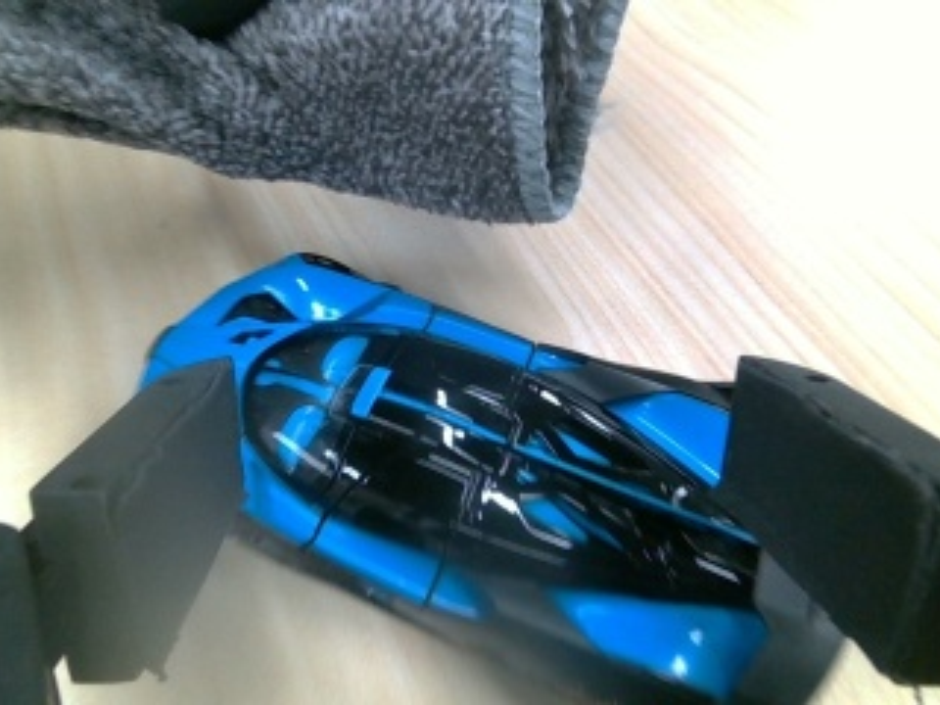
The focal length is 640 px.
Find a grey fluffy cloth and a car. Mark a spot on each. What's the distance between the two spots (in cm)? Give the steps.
Grey fluffy cloth: at (415, 104), depth ≈ 11.6 cm
Car: at (483, 468), depth ≈ 12.2 cm
Gap in the image plane ≈ 6.8 cm
Depth gap = 12.2 − 11.6 = 0.6 cm
Total distance = √(gap in the image plane² + depth gap²) = √(6.8² + 0.6²) = 6.8 cm
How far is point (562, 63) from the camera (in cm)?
11.2
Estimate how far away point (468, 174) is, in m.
0.121
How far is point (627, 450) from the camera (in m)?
0.123
